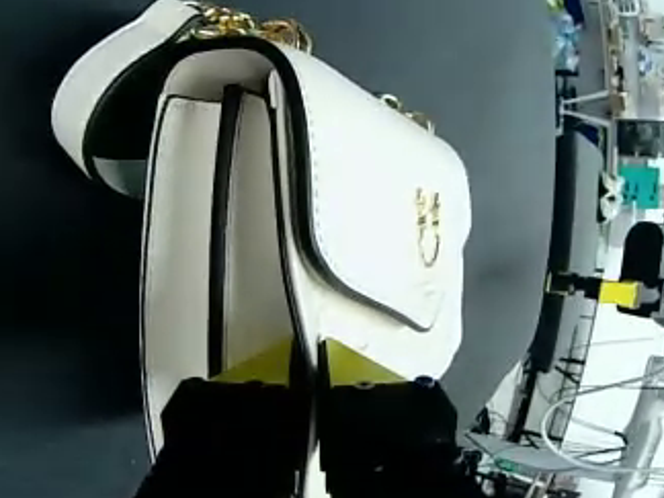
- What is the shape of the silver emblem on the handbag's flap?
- The emblem is gold, not silver; it's curved, like a U.
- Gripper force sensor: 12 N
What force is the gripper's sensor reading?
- 12 N
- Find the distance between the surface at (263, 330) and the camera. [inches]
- The depth at the surface at (263, 330) is 4.6 in.
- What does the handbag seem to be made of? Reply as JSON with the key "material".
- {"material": "leather or faux leather"}
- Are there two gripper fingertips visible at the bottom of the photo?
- Yes, two gripper fingertips can be seen there.
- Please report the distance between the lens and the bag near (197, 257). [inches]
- The distance between the camera and the bag near (197, 257) comes out to 4.8 in.
